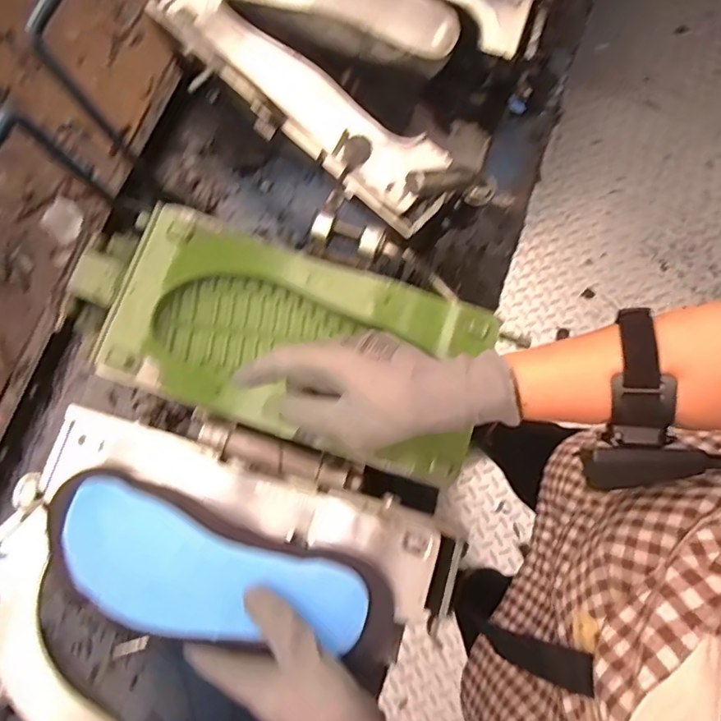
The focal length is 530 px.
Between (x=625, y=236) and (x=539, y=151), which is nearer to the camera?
(x=539, y=151)

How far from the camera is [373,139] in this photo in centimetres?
55.0

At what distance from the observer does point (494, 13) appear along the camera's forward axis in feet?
1.946

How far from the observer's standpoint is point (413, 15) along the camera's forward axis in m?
0.576

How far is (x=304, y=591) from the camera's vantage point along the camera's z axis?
0.432 metres

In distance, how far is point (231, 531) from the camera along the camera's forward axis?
44.1 cm

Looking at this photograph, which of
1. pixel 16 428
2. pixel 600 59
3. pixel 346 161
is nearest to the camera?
pixel 346 161

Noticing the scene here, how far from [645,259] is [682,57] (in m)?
0.690

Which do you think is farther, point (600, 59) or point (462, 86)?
point (600, 59)

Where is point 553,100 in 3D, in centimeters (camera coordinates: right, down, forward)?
(27.6, -37.3, 76.7)

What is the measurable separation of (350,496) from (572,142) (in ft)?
4.643

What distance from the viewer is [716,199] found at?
5.031ft

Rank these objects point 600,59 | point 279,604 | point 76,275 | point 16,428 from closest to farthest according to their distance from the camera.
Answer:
point 279,604, point 76,275, point 16,428, point 600,59

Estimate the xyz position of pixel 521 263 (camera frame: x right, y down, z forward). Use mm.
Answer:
(433, -263, 1441)

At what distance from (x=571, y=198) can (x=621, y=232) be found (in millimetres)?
169

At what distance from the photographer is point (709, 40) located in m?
1.663

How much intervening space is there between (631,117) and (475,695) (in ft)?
5.255

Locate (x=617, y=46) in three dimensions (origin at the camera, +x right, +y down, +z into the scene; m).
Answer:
(0.803, -0.979, 1.665)

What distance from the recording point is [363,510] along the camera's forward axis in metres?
0.471

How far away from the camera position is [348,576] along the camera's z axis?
44.1 cm

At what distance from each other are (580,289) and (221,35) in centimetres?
115.3

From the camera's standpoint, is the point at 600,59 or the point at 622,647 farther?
the point at 600,59

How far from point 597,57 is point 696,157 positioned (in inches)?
17.31
